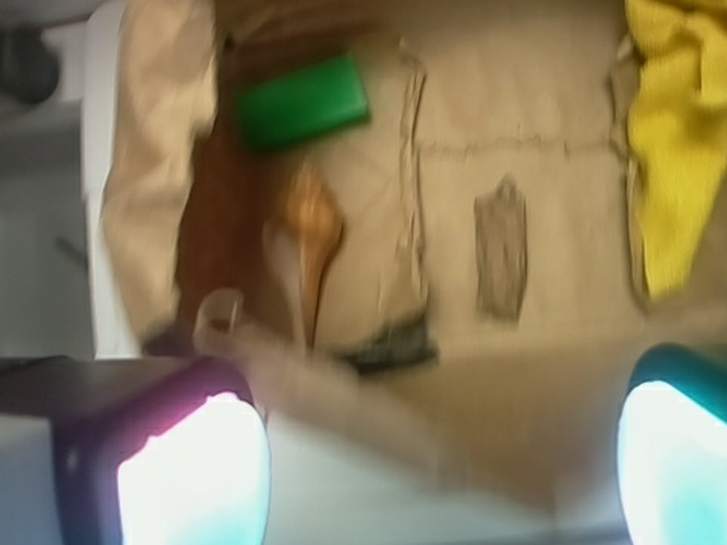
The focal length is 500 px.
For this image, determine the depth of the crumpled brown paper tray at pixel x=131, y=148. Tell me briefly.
Estimated at 14.4 centimetres.
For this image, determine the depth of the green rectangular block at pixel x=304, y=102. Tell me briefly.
Estimated at 24.2 centimetres.
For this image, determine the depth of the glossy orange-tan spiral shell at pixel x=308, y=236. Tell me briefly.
Estimated at 22.7 centimetres.
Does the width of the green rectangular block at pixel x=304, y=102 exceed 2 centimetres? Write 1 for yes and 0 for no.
1
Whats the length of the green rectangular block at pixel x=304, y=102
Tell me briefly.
6.4 centimetres, roughly.
